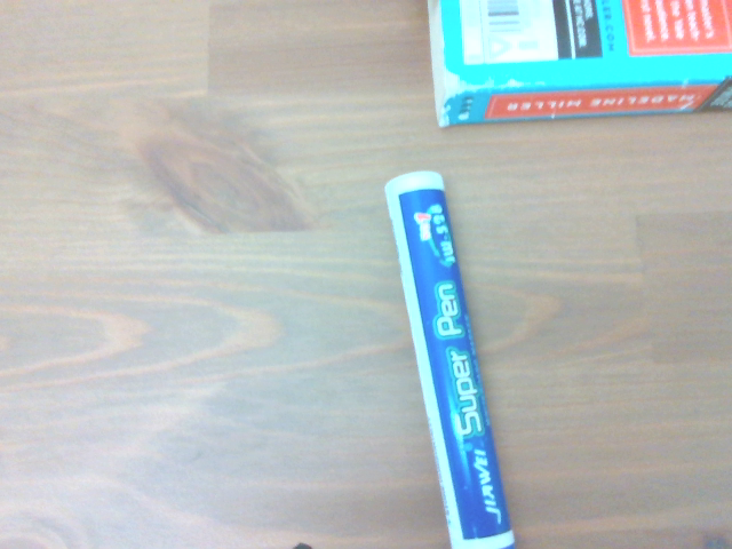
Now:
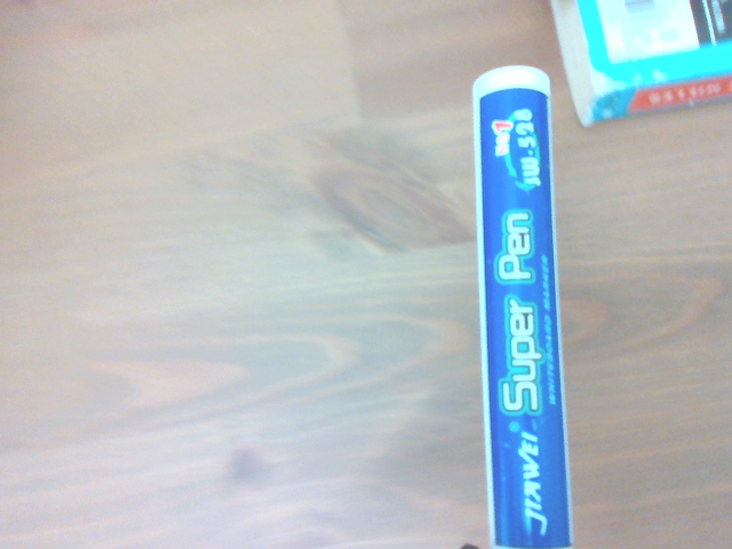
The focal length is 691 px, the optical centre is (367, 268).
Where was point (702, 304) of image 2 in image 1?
[532, 324]
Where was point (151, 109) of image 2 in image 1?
out of view
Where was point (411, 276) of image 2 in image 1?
[227, 260]
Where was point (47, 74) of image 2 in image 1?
out of view
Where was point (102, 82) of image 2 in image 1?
out of view
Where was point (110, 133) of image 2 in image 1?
out of view
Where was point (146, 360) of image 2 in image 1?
out of view
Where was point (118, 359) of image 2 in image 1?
out of view
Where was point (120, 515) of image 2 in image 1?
out of view
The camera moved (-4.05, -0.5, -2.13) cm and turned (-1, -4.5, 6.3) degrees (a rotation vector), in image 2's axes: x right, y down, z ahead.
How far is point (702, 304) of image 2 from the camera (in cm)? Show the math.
In image 1: (532, 324)
Lens distortion: small
Corrected for the turn = (532, 324) rotated by (1, 4.5, -6.3) degrees = (595, 291)
Shift in x = 595 - 702 = -107 px
Pixels from centre = 595 - 367 = 228 px
Depth = (focal length * move right - pixels from centre * move ahead) / shift = (691 * (-4.05) - 228 * (-2.13)) / (-107) = (-2798.55 - (-485.64)) / (-107) = -2312.91 / (-107) = 21.6 cm
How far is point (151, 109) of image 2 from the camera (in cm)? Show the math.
In image 1: out of view, so can't triangulate
Depth by eye ≈ 24.4 cm
